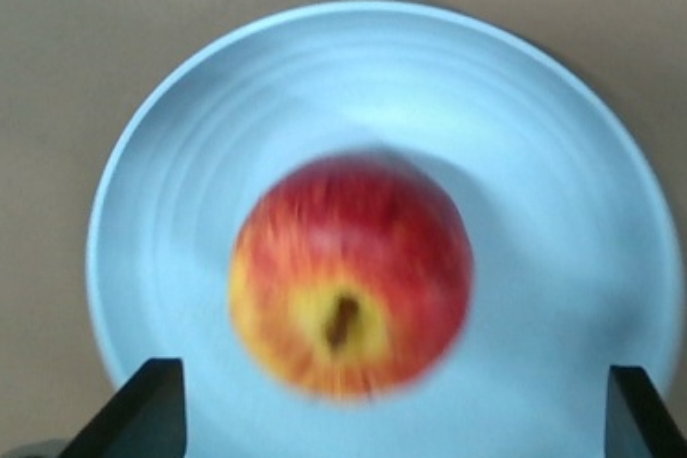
Locate the apple and estimate the distance from the camera (cm).
x=351, y=277, 20.0 cm

